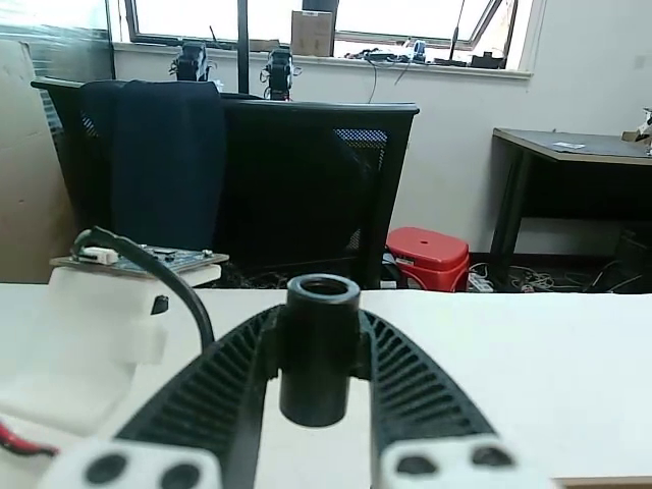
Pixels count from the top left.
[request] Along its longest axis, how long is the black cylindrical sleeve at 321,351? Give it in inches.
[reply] 1.8
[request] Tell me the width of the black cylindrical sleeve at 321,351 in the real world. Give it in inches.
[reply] 0.9
